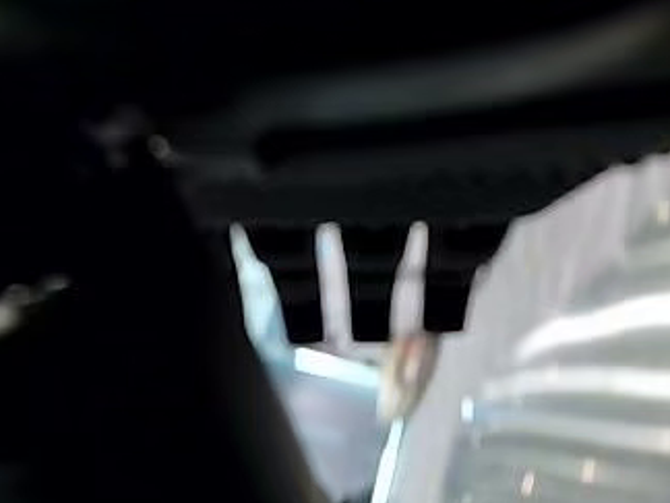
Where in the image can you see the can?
[408, 371]

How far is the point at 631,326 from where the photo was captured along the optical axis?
0.311 meters

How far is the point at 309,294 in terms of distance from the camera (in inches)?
6.21

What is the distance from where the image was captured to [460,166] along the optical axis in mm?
64

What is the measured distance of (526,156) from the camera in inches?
2.45

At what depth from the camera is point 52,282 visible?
0.053 meters

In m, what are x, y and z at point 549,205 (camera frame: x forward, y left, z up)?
(0.082, -0.028, 0.006)

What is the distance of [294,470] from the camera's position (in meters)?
0.063

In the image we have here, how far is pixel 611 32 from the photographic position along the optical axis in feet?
0.170

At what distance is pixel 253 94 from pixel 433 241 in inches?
3.49

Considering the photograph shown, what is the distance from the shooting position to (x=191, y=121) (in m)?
0.055

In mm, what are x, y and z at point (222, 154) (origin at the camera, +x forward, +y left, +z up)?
(60, 10, 9)

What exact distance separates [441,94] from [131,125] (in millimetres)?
26
